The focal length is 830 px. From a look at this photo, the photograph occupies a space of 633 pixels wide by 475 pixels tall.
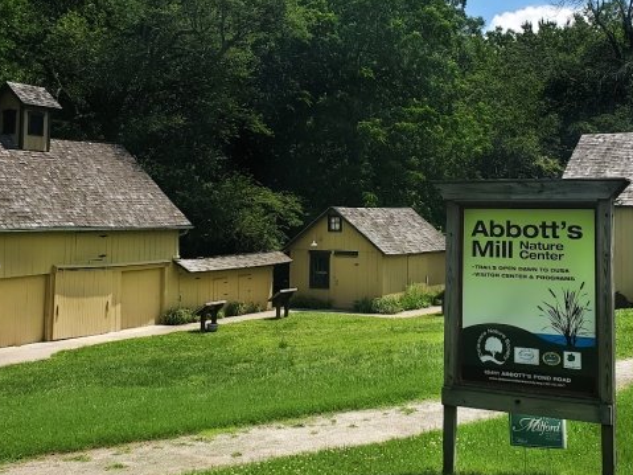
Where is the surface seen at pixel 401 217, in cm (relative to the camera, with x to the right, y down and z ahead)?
(422, -100, 4116)

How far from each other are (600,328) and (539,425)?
1.20 meters

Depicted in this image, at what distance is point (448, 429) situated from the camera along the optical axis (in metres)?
8.39

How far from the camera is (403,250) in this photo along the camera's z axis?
1480 inches

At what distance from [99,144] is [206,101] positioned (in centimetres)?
711

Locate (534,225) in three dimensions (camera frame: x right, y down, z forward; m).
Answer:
(2.12, -0.12, 7.98)

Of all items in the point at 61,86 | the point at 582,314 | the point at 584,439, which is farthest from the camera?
the point at 61,86

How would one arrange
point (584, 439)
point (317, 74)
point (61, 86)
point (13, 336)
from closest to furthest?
point (584, 439)
point (13, 336)
point (61, 86)
point (317, 74)

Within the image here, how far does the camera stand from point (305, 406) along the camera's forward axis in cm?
1276

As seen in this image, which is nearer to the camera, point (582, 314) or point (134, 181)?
point (582, 314)

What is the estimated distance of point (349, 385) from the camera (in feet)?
47.1

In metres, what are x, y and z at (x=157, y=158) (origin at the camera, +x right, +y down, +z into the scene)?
(-7.59, -3.84, 40.37)

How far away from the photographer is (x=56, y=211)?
2906 centimetres

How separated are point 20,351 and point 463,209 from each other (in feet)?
69.5

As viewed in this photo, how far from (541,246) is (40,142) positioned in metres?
26.6

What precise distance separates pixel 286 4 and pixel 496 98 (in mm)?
20991

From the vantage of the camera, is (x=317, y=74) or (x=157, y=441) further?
(x=317, y=74)

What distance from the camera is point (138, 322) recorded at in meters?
32.0

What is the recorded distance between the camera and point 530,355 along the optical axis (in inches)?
314

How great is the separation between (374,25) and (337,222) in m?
14.5

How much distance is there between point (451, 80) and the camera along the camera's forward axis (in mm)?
49952

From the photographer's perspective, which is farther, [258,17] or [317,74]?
[317,74]

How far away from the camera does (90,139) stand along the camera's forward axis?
134 feet
